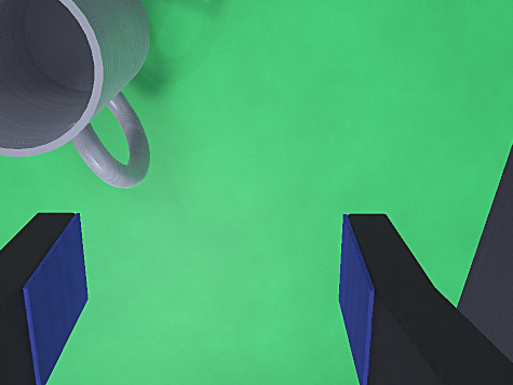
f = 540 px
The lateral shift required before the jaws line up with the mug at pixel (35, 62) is 0.10 meters to the left.
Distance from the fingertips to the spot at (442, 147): 0.21 meters.
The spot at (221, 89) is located 0.17 meters from the end effector's fingertips.
